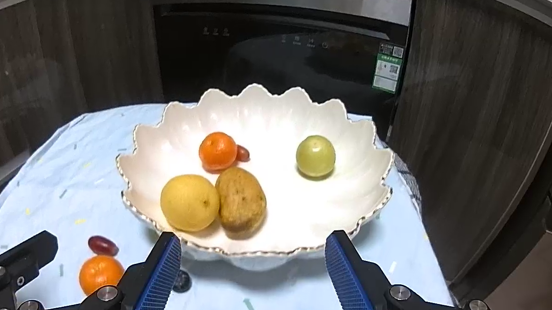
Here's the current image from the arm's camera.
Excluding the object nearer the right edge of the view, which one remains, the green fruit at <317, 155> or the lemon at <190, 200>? the lemon
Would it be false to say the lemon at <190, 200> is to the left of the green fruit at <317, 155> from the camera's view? no
